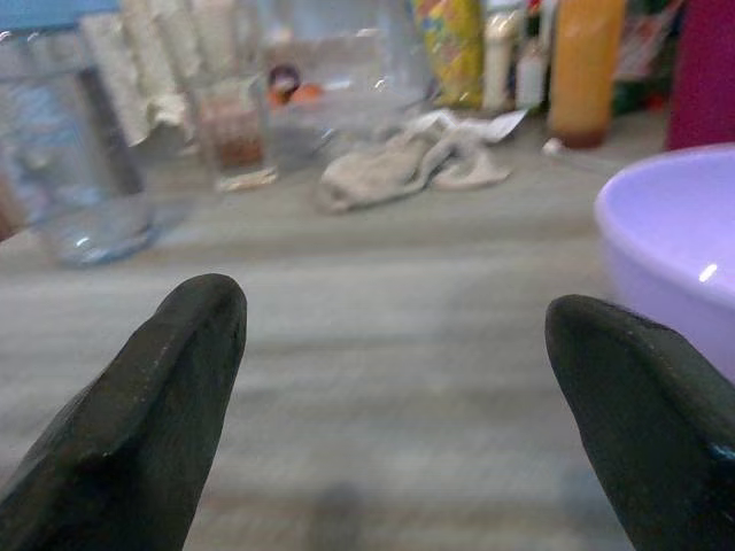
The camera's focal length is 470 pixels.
Prompt: Determine whether the spot at (685,341) is located at a distance greater than 4 centimetres from the camera.
(A) No
(B) Yes
Response: (B) Yes

Prompt: Estimate the distance between the camera and the spot at (229,292).
(A) 4.8 centimetres
(B) 32.9 centimetres
(C) 17.4 centimetres
(D) 9.2 centimetres
Response: (D) 9.2 centimetres

Prompt: Is the spot at (490,186) at a shallower depth than the spot at (517,148)?
(A) Yes
(B) No
Response: (A) Yes

Prompt: closer one? the spot at (308,214) / the spot at (516,499)
(A) the spot at (516,499)
(B) the spot at (308,214)
Response: (A) the spot at (516,499)

